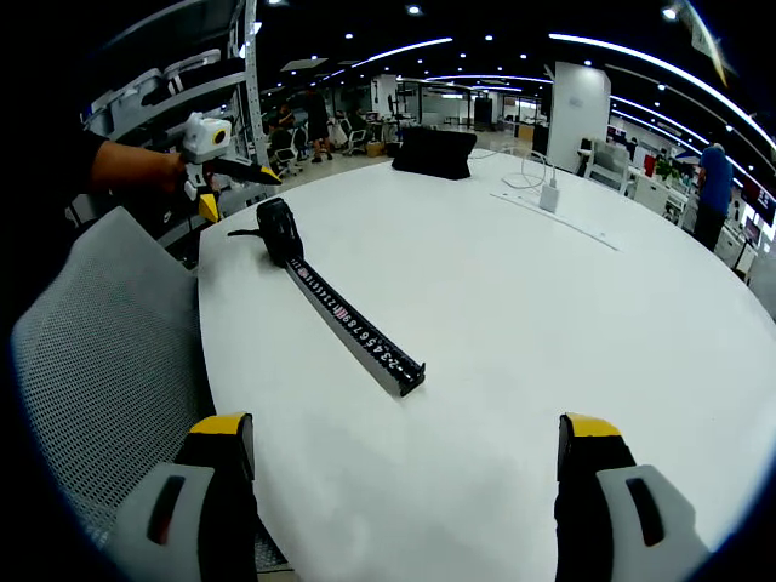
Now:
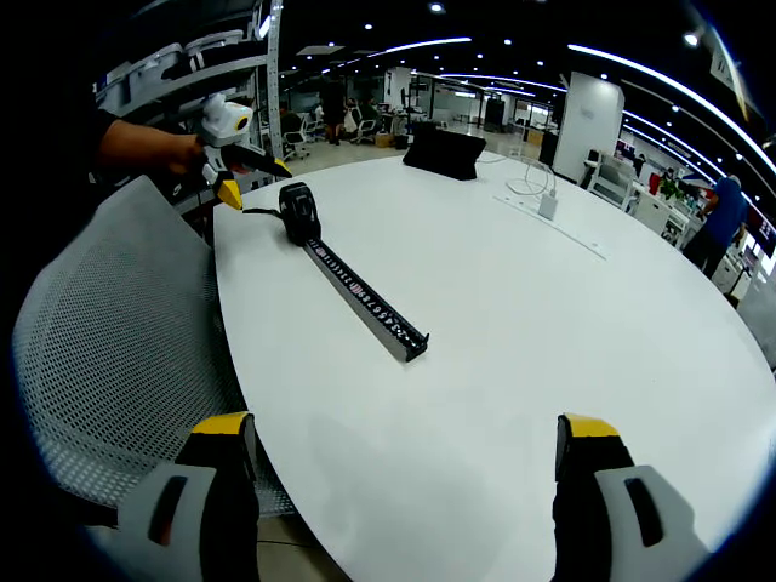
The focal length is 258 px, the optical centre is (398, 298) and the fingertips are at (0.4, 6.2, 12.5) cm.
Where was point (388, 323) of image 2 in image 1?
[378, 351]
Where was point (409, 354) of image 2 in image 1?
[403, 389]
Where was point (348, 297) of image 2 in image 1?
[332, 323]
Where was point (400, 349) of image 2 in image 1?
[393, 383]
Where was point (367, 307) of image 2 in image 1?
[353, 333]
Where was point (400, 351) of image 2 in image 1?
[394, 385]
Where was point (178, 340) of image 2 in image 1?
[162, 374]
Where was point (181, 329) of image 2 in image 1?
[164, 363]
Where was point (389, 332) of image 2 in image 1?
[379, 363]
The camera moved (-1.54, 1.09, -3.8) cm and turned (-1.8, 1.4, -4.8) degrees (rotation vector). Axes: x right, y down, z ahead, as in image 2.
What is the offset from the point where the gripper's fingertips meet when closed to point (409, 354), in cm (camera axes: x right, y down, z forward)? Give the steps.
In image 1: (403, 389)
Lens distortion: small
Without the rotation = (403, 389) rotated by (1.8, -1.4, 4.8) degrees = (389, 380)
Shift in y = 380 - 354 = 26 px
Pixels from centre = 380 - 298 = 82 px
Depth = (focal length * move down - pixels from centre * move ahead) / shift = (258 * 1.09 - 82 * (-3.8)) / 26 = (281.22 - (-311.6)) / 26 = 592.82 / 26 = 22.8 cm
Right of the camera ~ 1.0 cm
Down from the camera ~ 5.1 cm
From the fingertips = (right, down, depth) - fingertips = (1.0, 5.1, 22.8) - (0.4, 6.2, 12.5) = (0.6, -1.1, 10.3) cm
Would the fingertips close on that exact spot? no
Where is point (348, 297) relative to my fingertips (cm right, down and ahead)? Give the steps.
In image 1: (332, 323)
Lens distortion: small
Without the rotation = (332, 323) rotated by (1.8, -1.4, 4.8) degrees = (324, 309)
Shift in x = 324 - 348 = -24 px
Pixels from centre = 324 - 398 = -74 px
Depth = (focal length * move right - pixels from centre * move ahead) / shift = (258 * (-1.54) - (-74) * (-3.8)) / (-24) = (-397.32 - 281.2) / (-24) = -678.52 / (-24) = 28.3 cm
Right of the camera = (x - centre x) * depth / focal length = (348 - 398) * 28.3 / 258 = -5.5 cm
Down from the camera = (y - centre y) * depth / focal length = (297 - 298) * 28.3 / 258 = -0.1 cm
From the fingertips = (right, down, depth) - fingertips = (-5.5, -0.1, 28.3) - (0.4, 6.2, 12.5) = (-5.9, -6.3, 15.8) cm
Would the fingertips close on that exact spot? no
